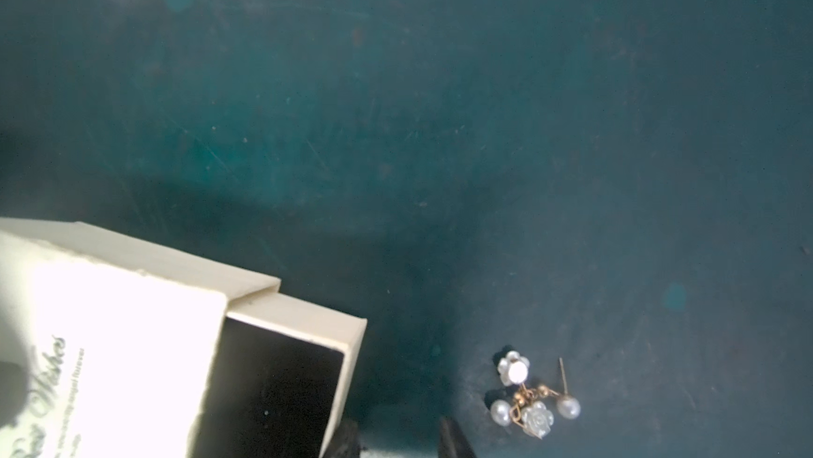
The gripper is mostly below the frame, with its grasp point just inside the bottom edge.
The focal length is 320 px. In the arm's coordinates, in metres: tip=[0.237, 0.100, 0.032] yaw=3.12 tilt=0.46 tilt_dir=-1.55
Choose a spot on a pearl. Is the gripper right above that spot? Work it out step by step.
Pearl: pixel (499, 410)
Where the gripper would land: (387, 405)
Error right in the picture ≈ 0.042 m
Error up in the picture ≈ 0.001 m
Picture right, in the arm's axes = (cos(yaw), sin(yaw)) = (cos(3.12), sin(3.12)) = (-1.000, 0.022)
Picture up, in the arm's axes = (-sin(yaw), cos(yaw)) = (-0.022, -1.000)
Move = error right × picture right + error up × picture up = 0.042 × (-1.000, 0.022) + 0.001 × (-0.022, -1.000) = (-0.042, 0.000) m
Target = tip + move = (0.237, 0.100) + (-0.042, 0.000) = (0.195, 0.100) m
Length of the move = √((-0.042)² + 0.000²) = 0.042 m
Lined up (within 0.02 m)? 0.042 ≥ 0.02, so no
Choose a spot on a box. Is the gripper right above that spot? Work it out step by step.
Box: pixel (187, 373)
Where the gripper would land: (387, 405)
Error right in the picture ≈ -0.051 m
Error up in the picture ≈ 0.024 m
Picture right, in the arm's axes = (cos(yaw), sin(yaw)) = (cos(3.12), sin(3.12)) = (-1.000, 0.022)
Picture up, in the arm's axes = (-sin(yaw), cos(yaw)) = (-0.022, -1.000)
Move = error right × picture right + error up × picture up = -0.051 × (-1.000, 0.022) + 0.024 × (-0.022, -1.000) = (0.050, -0.025) m
Target = tip + move = (0.237, 0.100) + (0.050, -0.025) = (0.287, 0.075) m
Length of the move = √(0.050² + (-0.025)²) = 0.056 m
Lined up (within 0.02 m)? 0.056 ≥ 0.02, so no
